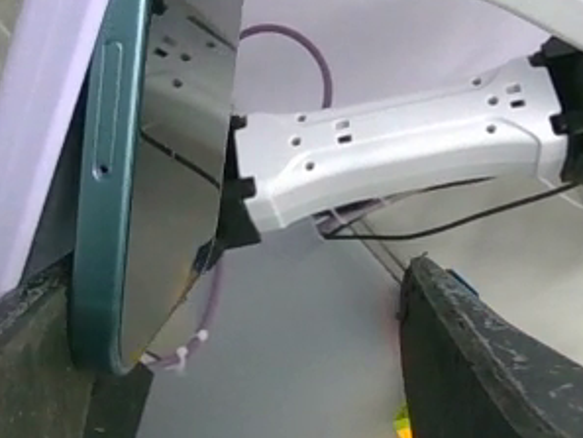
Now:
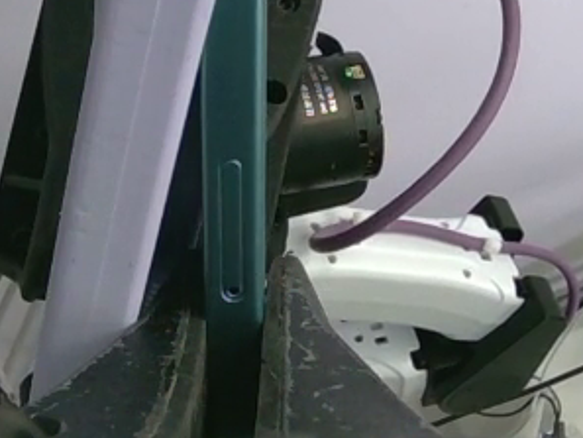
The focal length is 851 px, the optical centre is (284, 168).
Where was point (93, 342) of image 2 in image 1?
moved
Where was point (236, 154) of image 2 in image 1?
moved
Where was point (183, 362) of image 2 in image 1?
on the gripper
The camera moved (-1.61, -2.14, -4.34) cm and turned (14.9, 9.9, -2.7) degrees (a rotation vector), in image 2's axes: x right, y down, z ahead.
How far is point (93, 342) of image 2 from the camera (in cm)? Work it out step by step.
In image 1: it moved, so can't triangulate
Estimated depth ≈ 10.5 cm
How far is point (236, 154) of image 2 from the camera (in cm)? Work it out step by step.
In image 1: it moved, so can't triangulate
Estimated depth ≈ 10.5 cm
